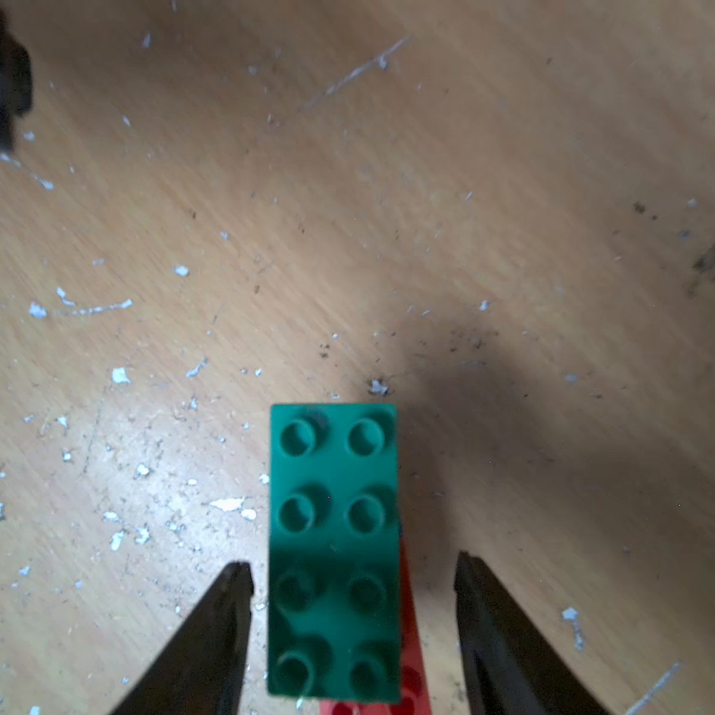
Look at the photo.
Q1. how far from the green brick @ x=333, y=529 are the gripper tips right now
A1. 2.1 cm

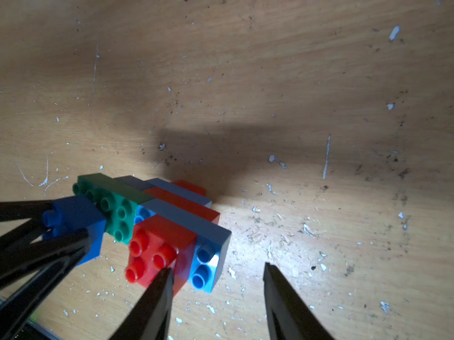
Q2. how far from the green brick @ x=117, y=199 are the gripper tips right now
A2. 8.4 cm

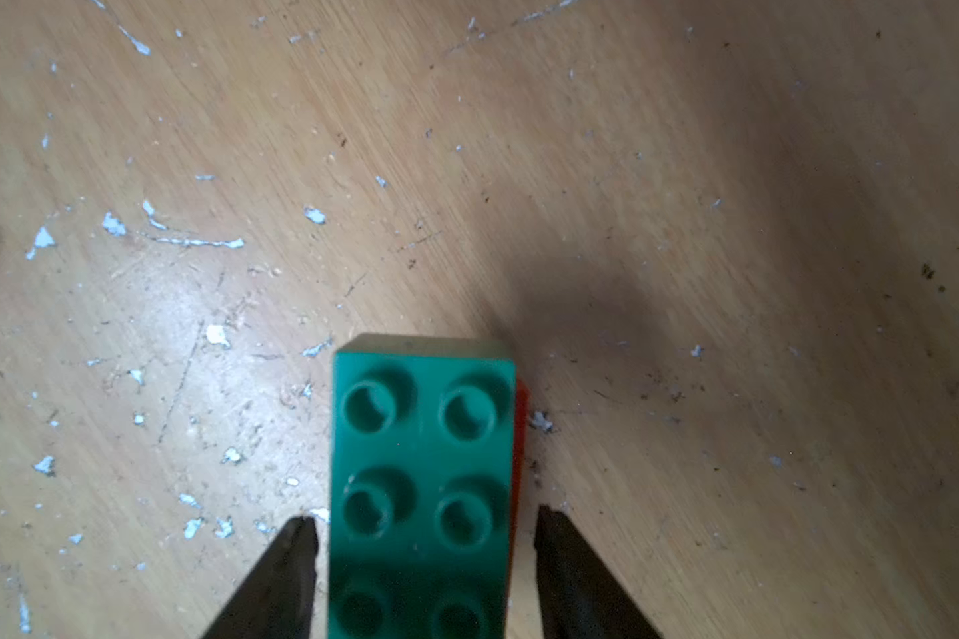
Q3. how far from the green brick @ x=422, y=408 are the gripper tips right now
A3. 3.7 cm

